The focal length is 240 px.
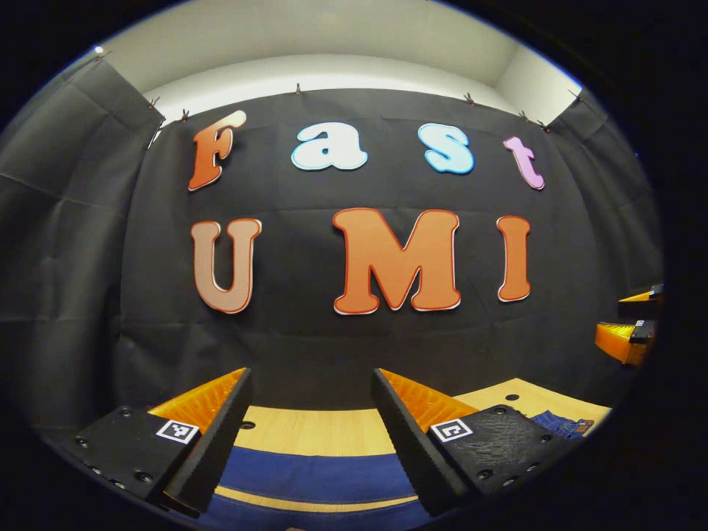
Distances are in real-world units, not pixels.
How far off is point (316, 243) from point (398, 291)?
284 mm

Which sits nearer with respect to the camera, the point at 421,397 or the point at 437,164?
the point at 421,397

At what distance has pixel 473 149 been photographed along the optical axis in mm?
677

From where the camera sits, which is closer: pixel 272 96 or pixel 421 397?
pixel 421 397

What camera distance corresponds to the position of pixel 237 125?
0.651m

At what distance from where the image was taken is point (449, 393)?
708 millimetres

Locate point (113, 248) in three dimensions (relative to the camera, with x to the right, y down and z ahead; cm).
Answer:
(-82.2, -7.9, 49.8)

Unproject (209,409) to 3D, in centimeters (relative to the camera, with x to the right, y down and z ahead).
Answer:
(-6.2, 7.6, 7.3)

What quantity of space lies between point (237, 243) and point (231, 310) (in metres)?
0.239

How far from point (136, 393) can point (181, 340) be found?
1.065 ft

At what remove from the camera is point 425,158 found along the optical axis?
675mm

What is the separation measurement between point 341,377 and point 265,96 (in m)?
1.205

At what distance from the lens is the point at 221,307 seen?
0.651 metres

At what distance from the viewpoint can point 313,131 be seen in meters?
0.659

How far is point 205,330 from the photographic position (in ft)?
2.148

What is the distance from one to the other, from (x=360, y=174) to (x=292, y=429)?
87.9 cm

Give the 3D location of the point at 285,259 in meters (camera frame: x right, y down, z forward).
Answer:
(-0.195, -0.019, 0.656)

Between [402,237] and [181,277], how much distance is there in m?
0.741

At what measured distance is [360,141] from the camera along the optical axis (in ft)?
2.181

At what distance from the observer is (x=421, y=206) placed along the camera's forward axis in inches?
26.61
